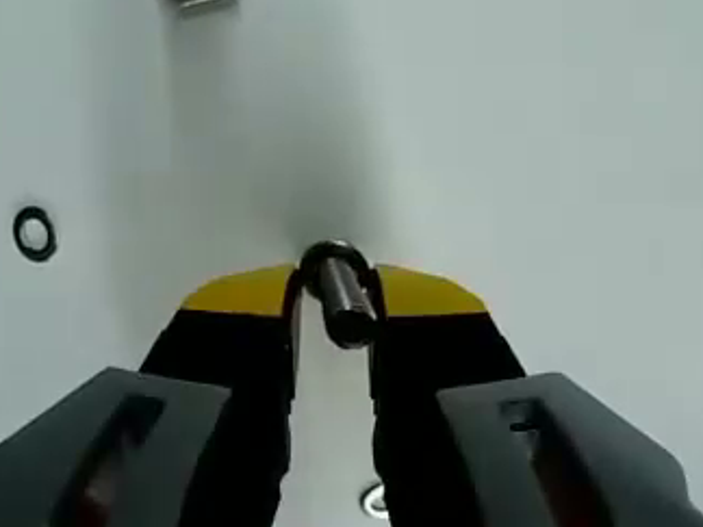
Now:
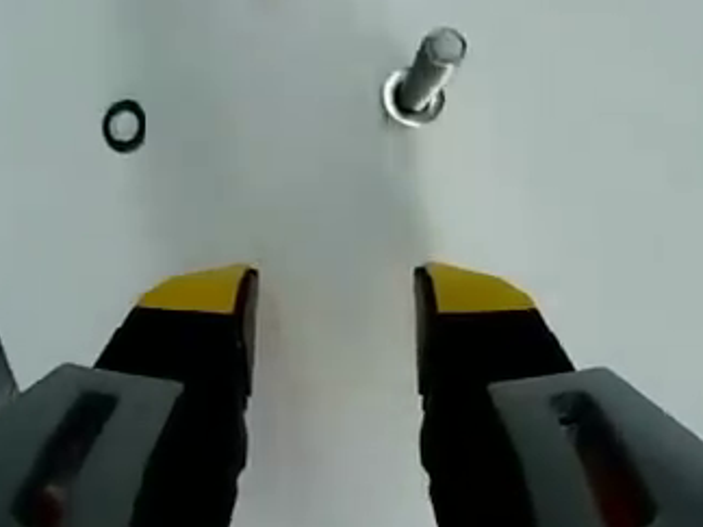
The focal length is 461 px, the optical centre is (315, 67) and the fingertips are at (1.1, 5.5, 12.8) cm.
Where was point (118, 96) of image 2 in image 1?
[28, 200]
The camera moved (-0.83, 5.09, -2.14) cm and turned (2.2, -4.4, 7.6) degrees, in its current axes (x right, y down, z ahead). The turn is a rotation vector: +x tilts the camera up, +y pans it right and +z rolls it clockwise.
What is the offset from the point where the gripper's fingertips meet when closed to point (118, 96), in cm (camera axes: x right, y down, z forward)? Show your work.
Same point in image 1: (28, 200)
Lens distortion: too large to triangulate
Depth ≈ 15.9 cm
Right of the camera ≈ -7.3 cm
Down from the camera ≈ 1.1 cm
From the fingertips = (right, down, depth) − fingertips = (-7.3, 1.1, 15.9) − (1.1, 5.5, 12.8) = (-8.4, -4.4, 3.1) cm
Would closing now pinch that exact spot? no
